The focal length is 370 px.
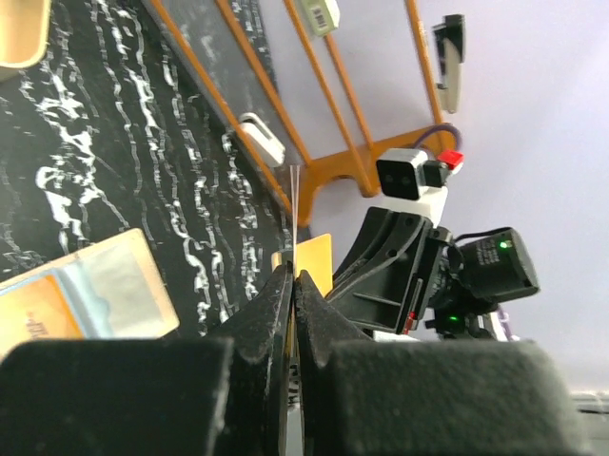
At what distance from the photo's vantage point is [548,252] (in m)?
0.657

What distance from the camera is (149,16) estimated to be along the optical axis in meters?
0.453

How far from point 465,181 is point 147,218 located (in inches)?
22.58

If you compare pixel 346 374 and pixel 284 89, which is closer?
pixel 346 374

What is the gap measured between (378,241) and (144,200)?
244 mm

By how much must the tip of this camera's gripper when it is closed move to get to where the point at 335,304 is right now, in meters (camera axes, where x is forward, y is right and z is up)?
(0.123, 0.029, -0.035)

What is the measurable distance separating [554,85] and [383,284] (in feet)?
1.796

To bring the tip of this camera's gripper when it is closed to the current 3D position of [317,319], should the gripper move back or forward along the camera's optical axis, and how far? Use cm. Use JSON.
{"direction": "back", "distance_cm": 5.7}

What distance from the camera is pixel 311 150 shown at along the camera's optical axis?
79.0 centimetres

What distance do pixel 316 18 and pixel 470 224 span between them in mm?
459

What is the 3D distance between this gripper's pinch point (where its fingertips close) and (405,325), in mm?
191

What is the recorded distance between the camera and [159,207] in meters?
0.407

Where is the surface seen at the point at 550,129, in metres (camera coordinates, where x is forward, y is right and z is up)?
(0.620, 0.425, 0.170)

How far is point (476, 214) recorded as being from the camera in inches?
27.61

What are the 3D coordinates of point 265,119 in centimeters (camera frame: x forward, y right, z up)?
(68.2, -5.8, 20.4)

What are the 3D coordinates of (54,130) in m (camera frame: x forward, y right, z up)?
(0.314, -0.207, 0.085)

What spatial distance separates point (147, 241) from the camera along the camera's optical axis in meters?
0.383

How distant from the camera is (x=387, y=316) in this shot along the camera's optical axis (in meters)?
0.305

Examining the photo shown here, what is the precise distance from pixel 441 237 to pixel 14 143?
0.345 meters

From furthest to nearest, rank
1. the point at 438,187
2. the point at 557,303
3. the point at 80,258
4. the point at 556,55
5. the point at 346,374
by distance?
1. the point at 557,303
2. the point at 556,55
3. the point at 438,187
4. the point at 80,258
5. the point at 346,374

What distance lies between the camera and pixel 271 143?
616 millimetres

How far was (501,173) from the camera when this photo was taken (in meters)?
0.668

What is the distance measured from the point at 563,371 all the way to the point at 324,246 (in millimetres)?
677

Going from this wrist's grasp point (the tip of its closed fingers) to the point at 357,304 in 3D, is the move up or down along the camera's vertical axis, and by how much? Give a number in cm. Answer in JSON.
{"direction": "down", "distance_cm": 3.8}

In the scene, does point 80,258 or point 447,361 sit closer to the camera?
point 447,361

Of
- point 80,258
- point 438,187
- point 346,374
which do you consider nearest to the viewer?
point 346,374
